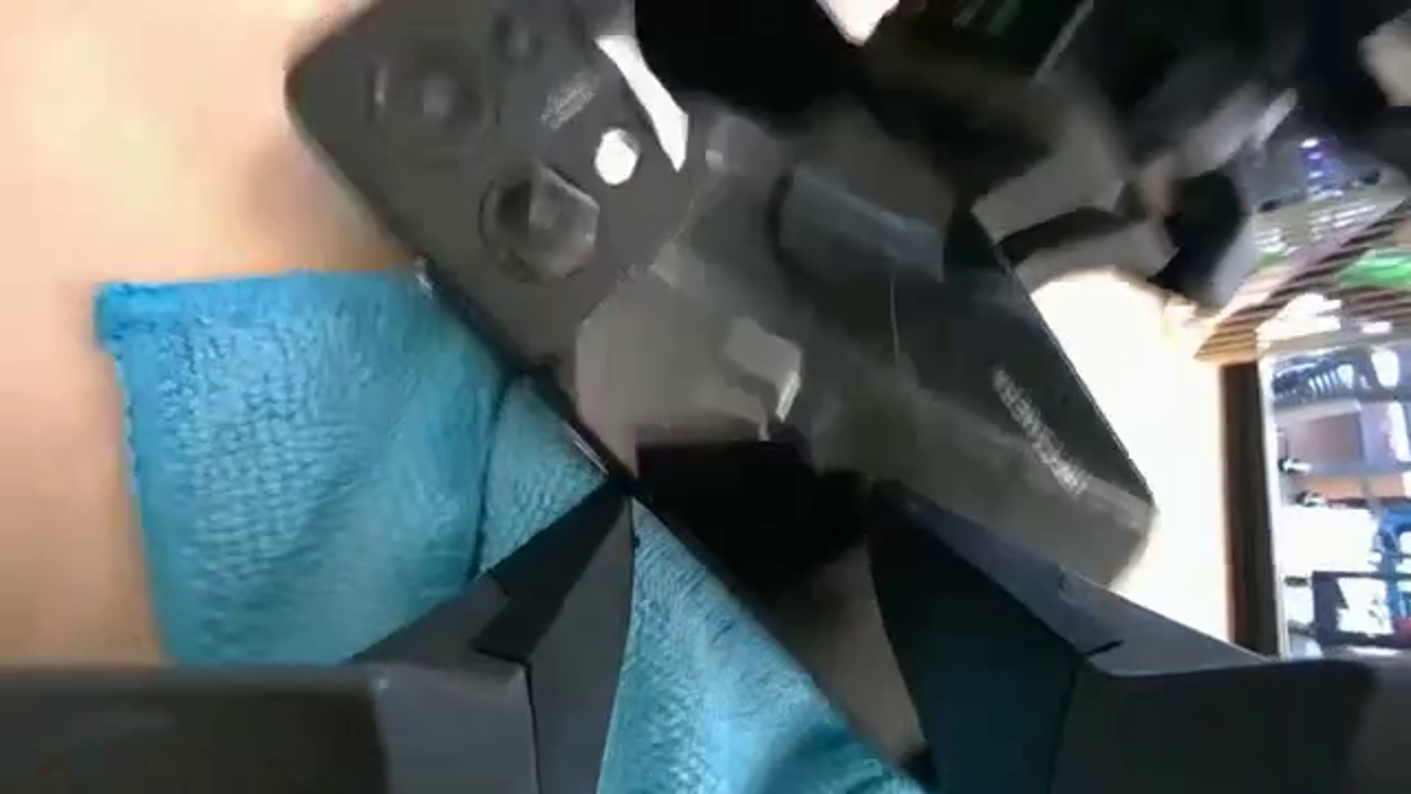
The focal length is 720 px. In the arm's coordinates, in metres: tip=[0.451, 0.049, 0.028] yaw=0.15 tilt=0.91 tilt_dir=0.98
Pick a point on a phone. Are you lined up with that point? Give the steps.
Phone: pixel (728, 287)
Going straight down, the gripper lands at: (774, 515)
Gap right in the picture ≈ -0.010 m
Gap up in the picture ≈ 0.034 m
Picture right, in the arm's axes = (cos(yaw), sin(yaw)) = (cos(0.15), sin(0.15)) = (0.989, 0.149)
Picture up, in the arm's axes = (-sin(yaw), cos(yaw)) = (-0.149, 0.989)
Move = gap right × picture right + gap up × picture up = -0.010 × (0.989, 0.149) + 0.034 × (-0.149, 0.989) = (-0.015, 0.032) m
Goal = tip + move = (0.451, 0.049) + (-0.015, 0.032) = (0.436, 0.081) m
Distance to move = √((-0.015)² + 0.032²) = 0.035 m
Lined up (within 0.02 m)? 0.035 ≥ 0.02, so no
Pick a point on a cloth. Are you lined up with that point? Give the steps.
Cloth: pixel (309, 464)
Going straight down, the gripper lands at: (774, 515)
Gap right in the picture ≈ -0.058 m
Gap up in the picture ≈ 0.005 m
Picture right, in the arm's axes = (cos(yaw), sin(yaw)) = (cos(0.15), sin(0.15)) = (0.989, 0.149)
Picture up, in the arm's axes = (-sin(yaw), cos(yaw)) = (-0.149, 0.989)
Move = gap right × picture right + gap up × picture up = -0.058 × (0.989, 0.149) + 0.005 × (-0.149, 0.989) = (-0.058, -0.004) m
Goal = tip + move = (0.451, 0.049) + (-0.058, -0.004) = (0.393, 0.045) m
Distance to move = √((-0.058)² + (-0.004)²) = 0.058 m
Lined up (within 0.02 m)? 0.058 ≥ 0.02, so no
